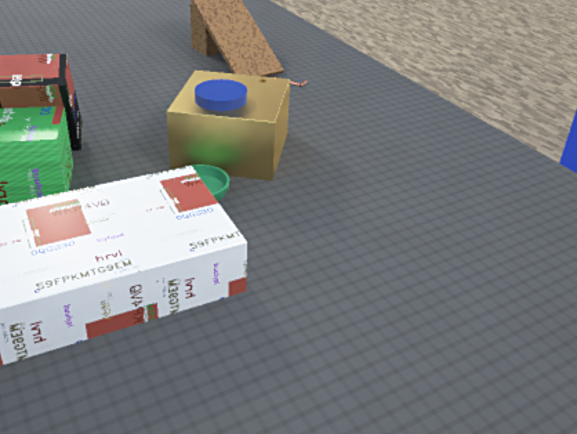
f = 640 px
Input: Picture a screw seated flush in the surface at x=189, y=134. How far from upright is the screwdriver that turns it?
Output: 90°
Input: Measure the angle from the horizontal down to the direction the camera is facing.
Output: 35°
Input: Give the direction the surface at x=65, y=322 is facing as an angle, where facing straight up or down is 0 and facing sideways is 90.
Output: 90°
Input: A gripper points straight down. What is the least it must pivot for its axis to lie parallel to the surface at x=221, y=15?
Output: 58°
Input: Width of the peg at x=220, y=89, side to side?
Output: 0.05 meters
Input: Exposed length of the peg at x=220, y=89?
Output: 0.01 meters
